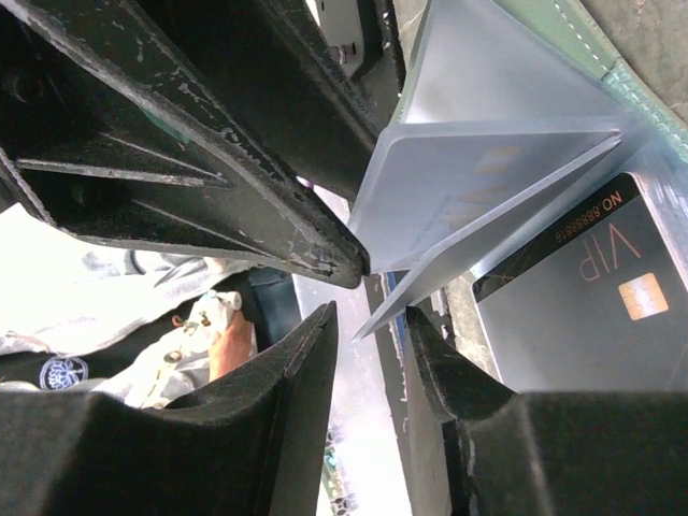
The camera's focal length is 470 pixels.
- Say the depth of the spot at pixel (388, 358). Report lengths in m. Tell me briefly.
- The spot at pixel (388, 358) appears at a camera distance of 0.323 metres.
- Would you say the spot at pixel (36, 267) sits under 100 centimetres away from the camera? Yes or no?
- No.
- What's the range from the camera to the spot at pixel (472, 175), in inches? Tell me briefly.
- The spot at pixel (472, 175) has a depth from the camera of 3.9 inches.
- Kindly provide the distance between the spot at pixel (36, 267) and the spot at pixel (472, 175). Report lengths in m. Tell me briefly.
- The spot at pixel (36, 267) and the spot at pixel (472, 175) are 2.845 metres apart.
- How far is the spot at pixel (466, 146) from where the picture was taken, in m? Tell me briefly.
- The estimated depth of the spot at pixel (466, 146) from the camera is 0.088 metres.
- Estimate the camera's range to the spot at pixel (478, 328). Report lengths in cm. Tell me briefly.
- The camera sees the spot at pixel (478, 328) at a depth of 20.1 centimetres.
